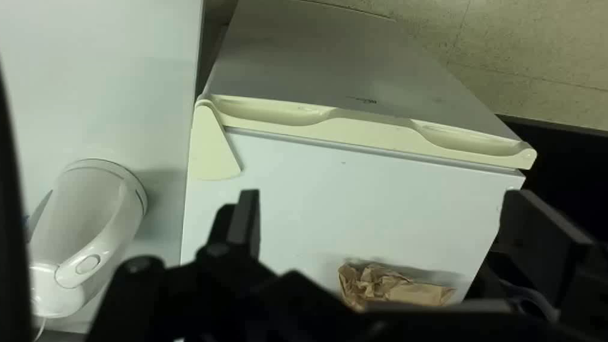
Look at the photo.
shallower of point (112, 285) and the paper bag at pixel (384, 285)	point (112, 285)
